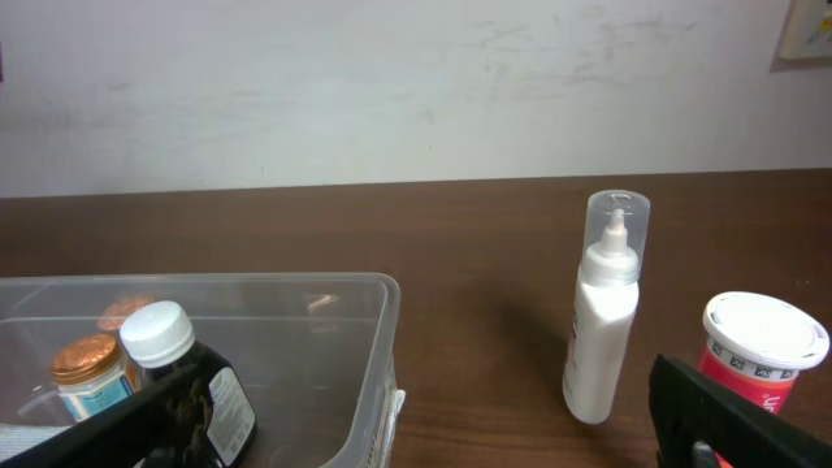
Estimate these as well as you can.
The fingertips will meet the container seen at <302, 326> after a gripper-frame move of 8.3 cm left, 12.2 cm down and 18.3 cm forward.
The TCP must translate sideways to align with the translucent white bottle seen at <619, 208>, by 10.6 cm right.
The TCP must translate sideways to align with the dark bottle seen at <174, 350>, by 12.8 cm left.
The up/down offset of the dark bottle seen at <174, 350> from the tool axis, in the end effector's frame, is 8.0 cm down.
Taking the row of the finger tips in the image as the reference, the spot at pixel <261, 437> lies below it.
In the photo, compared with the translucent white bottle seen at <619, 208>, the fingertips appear lower.
